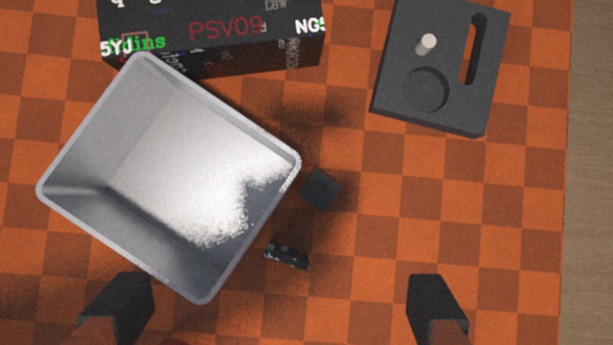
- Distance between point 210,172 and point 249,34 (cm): 13.4
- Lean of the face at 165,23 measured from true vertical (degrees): 90
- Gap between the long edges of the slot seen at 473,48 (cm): 1.6
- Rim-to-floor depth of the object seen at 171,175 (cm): 8.5
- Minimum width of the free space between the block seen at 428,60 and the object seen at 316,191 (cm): 8.0
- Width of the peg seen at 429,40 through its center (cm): 1.3
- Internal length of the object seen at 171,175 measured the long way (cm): 14.1
